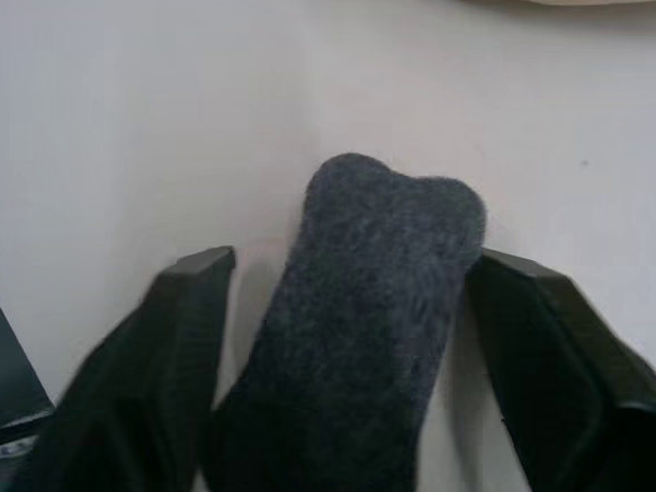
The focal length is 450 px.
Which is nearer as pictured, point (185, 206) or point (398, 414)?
point (398, 414)

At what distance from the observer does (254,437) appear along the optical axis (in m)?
0.072

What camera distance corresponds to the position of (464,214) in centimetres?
8.4

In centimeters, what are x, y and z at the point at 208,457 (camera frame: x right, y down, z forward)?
(-2.1, 3.7, 7.6)

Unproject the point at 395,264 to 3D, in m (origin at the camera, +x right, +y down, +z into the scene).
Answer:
(0.012, 0.003, 0.079)

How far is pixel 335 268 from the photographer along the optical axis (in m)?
0.078

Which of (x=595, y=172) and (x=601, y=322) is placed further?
(x=595, y=172)

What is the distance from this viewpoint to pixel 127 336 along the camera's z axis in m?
0.066

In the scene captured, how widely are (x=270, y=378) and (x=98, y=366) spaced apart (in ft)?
0.086

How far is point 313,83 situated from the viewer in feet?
0.447

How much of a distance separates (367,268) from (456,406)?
38mm

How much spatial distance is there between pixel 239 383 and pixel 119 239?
0.215 ft

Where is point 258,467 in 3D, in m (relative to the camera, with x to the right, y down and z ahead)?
(-0.011, 0.036, 0.070)

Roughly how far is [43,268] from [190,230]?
0.043m

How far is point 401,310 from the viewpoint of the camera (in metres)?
0.075

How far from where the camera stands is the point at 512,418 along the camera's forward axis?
0.078 meters

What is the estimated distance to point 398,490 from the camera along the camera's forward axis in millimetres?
67

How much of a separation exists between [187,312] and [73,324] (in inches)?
2.42

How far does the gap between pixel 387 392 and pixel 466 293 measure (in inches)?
1.45

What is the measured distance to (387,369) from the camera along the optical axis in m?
0.071
